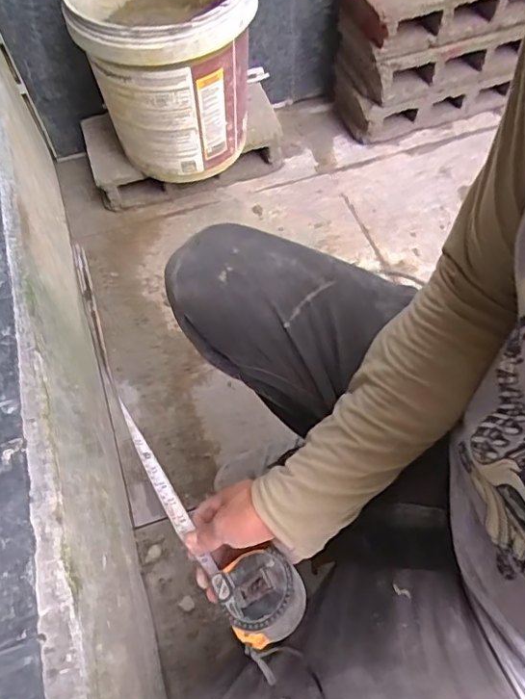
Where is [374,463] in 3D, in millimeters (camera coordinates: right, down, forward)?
(92, 93, 452)

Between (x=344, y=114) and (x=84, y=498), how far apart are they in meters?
1.066

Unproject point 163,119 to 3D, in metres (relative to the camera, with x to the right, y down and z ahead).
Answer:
(-0.170, -0.395, 0.905)

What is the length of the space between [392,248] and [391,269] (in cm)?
5.0

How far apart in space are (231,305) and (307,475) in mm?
157

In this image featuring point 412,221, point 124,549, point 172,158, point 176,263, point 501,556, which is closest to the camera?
point 501,556

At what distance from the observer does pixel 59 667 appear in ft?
1.459

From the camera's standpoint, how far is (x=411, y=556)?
46.4 centimetres

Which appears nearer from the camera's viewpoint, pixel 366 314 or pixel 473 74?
pixel 366 314

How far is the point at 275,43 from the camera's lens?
1.176 meters

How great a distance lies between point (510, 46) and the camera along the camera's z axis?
113.2 cm

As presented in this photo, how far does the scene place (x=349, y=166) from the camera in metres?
1.211

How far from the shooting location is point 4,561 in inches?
19.09

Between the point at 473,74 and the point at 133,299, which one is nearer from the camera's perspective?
the point at 133,299

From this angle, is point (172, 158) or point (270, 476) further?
point (172, 158)

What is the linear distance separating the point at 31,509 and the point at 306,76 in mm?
1156

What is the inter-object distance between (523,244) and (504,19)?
1.062m

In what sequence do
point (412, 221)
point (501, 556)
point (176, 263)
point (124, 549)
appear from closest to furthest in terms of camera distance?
1. point (501, 556)
2. point (176, 263)
3. point (124, 549)
4. point (412, 221)

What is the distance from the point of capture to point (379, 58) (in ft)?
3.465

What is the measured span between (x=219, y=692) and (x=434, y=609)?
0.239m

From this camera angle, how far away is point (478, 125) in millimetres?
1246

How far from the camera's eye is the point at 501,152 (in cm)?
31.4

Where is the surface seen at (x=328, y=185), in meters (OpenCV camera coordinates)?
(0.143, -0.361, 1.175)
